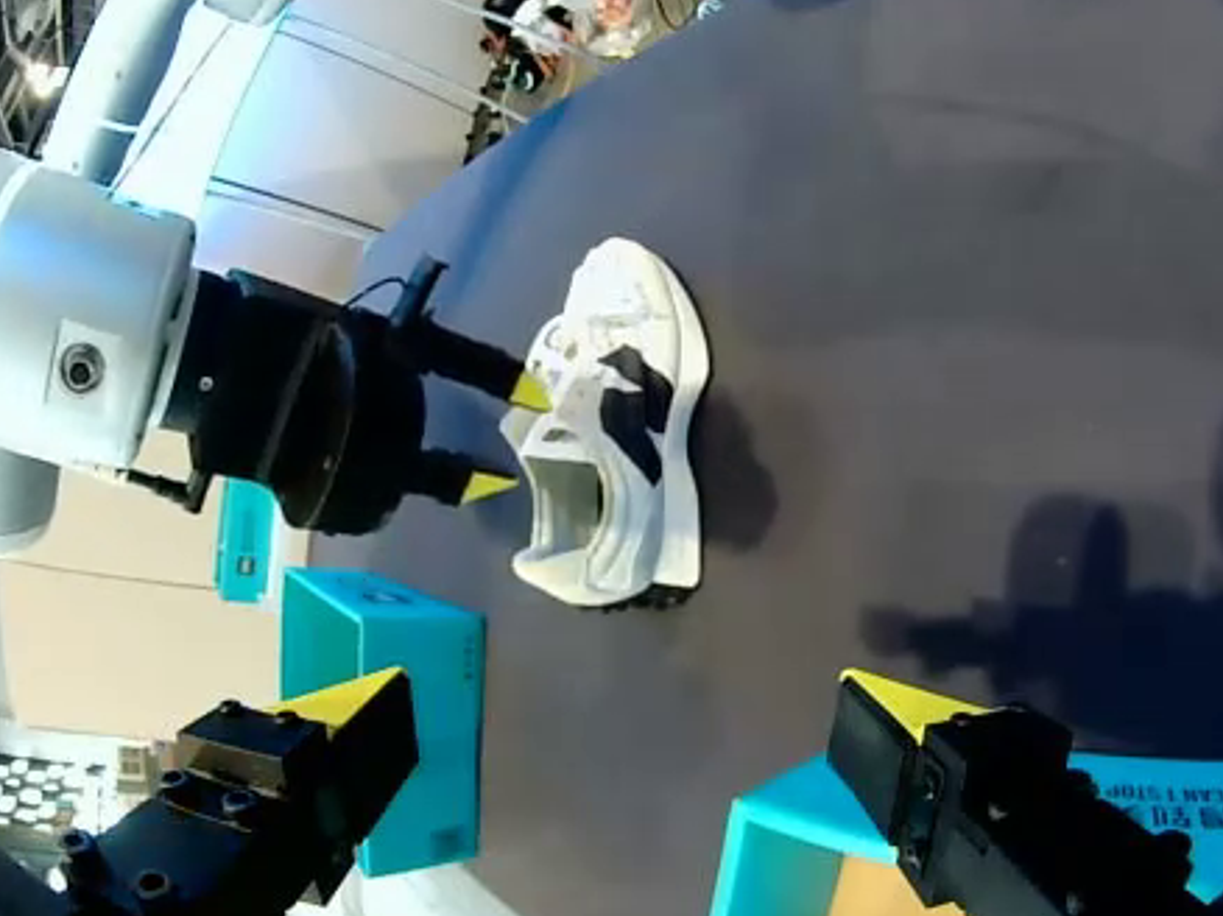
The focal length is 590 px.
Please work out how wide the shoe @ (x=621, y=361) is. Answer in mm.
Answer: The shoe @ (x=621, y=361): about 131 mm.
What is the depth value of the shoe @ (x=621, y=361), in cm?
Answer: The shoe @ (x=621, y=361) sits about 40.8 cm away.
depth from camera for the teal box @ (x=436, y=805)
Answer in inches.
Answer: The teal box @ (x=436, y=805) sits about 20.8 in away.
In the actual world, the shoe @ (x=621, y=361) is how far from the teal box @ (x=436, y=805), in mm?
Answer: Roughly 495 mm.
